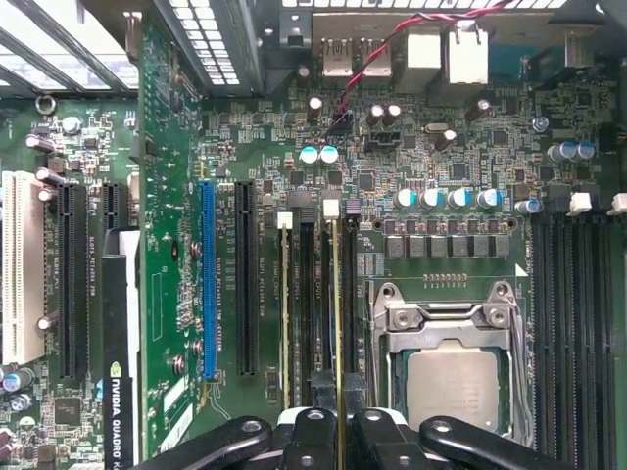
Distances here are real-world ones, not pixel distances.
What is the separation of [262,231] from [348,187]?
47 millimetres

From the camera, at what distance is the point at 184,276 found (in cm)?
15.0

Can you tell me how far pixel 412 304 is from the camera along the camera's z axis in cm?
18.5

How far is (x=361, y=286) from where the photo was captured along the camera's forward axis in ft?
0.62

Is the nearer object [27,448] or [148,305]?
[148,305]

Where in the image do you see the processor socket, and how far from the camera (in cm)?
(453,376), 18.2 cm

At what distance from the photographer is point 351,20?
158 mm

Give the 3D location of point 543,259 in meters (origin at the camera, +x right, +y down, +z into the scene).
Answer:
(0.114, 0.009, 0.189)

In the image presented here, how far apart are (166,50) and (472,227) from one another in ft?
0.50

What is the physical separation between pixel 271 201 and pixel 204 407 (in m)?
0.10

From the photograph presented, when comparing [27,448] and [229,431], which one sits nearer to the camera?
[229,431]

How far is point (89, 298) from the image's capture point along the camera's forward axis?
18.4 cm

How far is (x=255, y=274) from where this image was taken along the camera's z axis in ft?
0.61

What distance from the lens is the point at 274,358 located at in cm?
18.6

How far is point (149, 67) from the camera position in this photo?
0.12 m

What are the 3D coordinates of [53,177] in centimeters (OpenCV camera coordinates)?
(-11.9, -2.9, 17.7)

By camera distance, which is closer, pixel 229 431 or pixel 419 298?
pixel 229 431

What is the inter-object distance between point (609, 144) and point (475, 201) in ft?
0.24
